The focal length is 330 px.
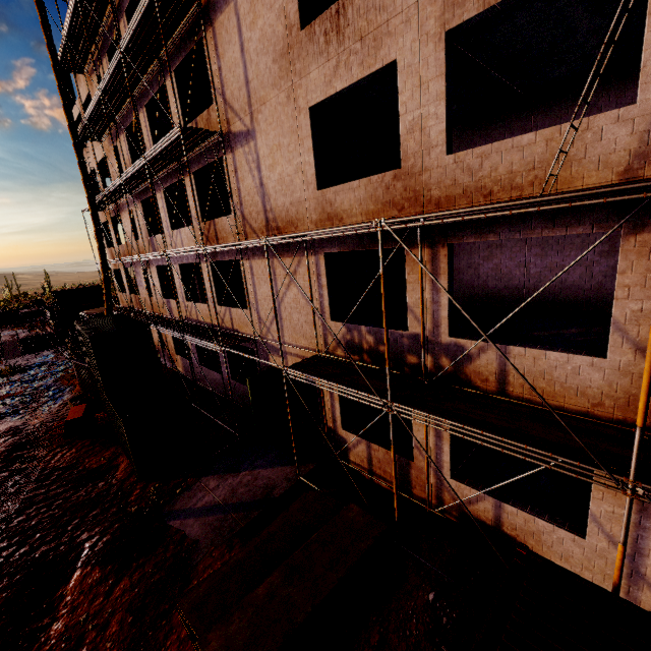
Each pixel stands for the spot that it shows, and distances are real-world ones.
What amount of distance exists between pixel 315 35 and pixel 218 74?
16.8ft

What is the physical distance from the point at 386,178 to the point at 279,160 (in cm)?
429

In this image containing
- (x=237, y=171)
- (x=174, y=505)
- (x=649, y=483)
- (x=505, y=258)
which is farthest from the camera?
(x=505, y=258)

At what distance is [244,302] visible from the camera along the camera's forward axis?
17.8 m

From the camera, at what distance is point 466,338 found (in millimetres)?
7645

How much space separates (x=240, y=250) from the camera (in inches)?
515

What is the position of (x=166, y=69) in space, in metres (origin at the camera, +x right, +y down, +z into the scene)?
(-6.95, -11.18, 14.22)

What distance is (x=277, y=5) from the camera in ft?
29.7

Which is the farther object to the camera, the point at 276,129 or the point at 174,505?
the point at 174,505

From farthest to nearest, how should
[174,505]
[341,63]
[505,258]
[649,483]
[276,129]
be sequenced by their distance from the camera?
[505,258]
[174,505]
[276,129]
[341,63]
[649,483]

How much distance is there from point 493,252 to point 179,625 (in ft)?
52.4

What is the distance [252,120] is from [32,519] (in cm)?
1547

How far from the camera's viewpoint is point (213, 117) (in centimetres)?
1258

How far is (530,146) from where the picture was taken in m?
5.80

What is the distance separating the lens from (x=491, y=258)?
14.2 metres

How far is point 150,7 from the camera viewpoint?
11.0 meters

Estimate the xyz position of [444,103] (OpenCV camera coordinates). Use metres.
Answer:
(2.42, -4.53, 6.64)

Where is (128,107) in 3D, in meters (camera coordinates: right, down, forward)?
(-10.63, -11.78, 17.58)

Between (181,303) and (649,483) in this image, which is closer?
(649,483)

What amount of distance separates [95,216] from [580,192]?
961 inches

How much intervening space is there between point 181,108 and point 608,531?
19.6 metres

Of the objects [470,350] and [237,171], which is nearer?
[470,350]

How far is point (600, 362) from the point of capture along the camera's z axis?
5.85 meters
